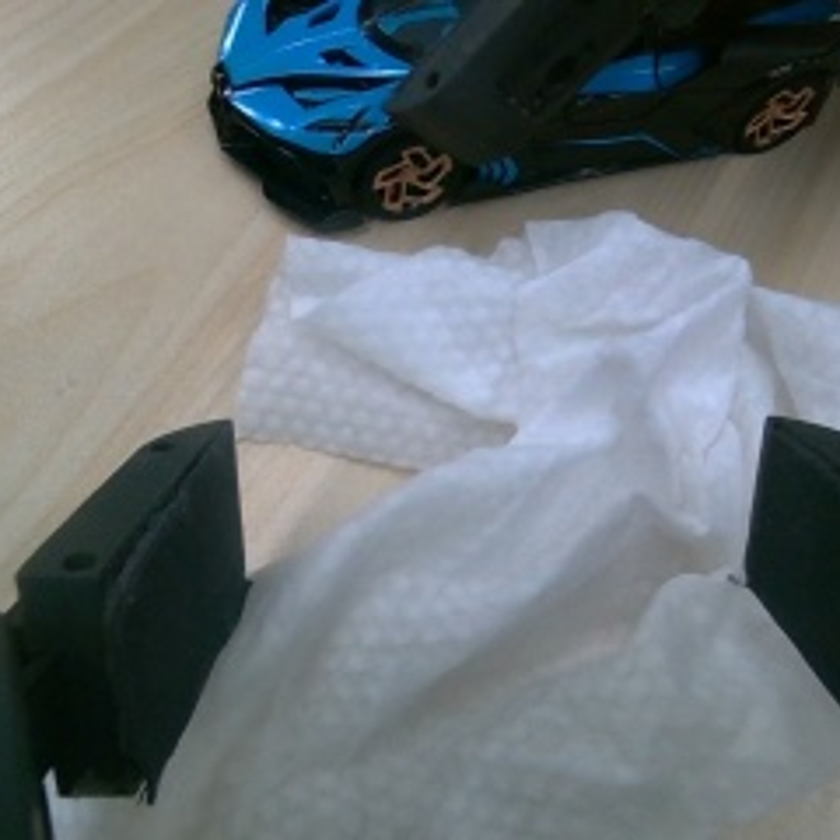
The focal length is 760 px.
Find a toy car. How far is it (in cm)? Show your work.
Pixel: (715, 78)
Edge pixels: (211, 115), (817, 115)
Size in the image = 817 - 211 = 606 px
True size ~ 13.7 cm
Distance from the camera = focal length * true size / size in the image = 760 * 13.7 / 606 = 17.2 cm
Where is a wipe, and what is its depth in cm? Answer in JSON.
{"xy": [509, 673], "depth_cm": 10.2}
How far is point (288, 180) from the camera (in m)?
0.153
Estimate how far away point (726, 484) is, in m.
0.112
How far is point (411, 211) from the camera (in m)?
0.158
